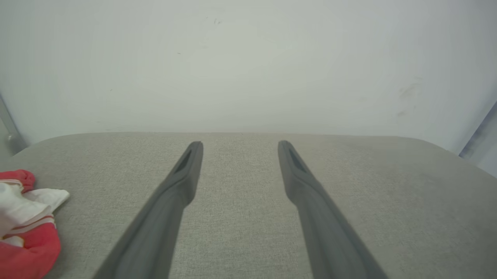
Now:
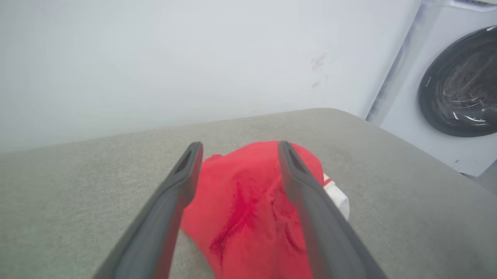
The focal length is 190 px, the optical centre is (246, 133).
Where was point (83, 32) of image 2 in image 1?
[219, 57]
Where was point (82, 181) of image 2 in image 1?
[223, 159]
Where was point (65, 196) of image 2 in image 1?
[215, 166]
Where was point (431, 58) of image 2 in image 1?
out of view
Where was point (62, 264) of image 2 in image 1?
[225, 206]
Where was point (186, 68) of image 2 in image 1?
[284, 88]
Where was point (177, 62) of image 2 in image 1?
[278, 84]
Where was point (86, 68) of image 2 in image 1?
[214, 83]
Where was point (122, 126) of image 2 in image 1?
[226, 129]
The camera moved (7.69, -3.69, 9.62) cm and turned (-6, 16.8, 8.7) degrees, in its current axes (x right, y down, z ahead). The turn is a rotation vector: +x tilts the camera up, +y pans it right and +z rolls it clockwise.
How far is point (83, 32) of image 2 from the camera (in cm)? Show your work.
In image 1: (219, 57)
Lens distortion: too large to triangulate
Estimated depth ≈ 39.0 cm
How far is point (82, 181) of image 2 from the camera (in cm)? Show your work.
In image 1: (223, 159)
Lens distortion: too large to triangulate
Estimated depth ≈ 24.9 cm
